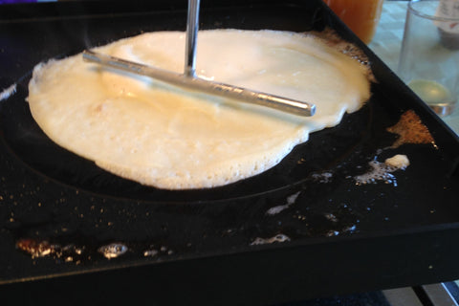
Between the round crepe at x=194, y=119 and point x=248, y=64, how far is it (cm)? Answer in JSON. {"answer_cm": 10.0}
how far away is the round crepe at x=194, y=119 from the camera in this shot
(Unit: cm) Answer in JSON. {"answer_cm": 50.5}
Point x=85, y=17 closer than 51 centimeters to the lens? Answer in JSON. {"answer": false}
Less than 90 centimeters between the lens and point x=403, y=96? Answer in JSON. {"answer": true}
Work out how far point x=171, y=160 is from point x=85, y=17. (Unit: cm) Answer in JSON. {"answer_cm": 24.8}
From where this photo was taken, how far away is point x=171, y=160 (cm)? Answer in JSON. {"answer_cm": 46.4}
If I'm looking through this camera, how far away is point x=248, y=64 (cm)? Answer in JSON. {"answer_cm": 57.7}
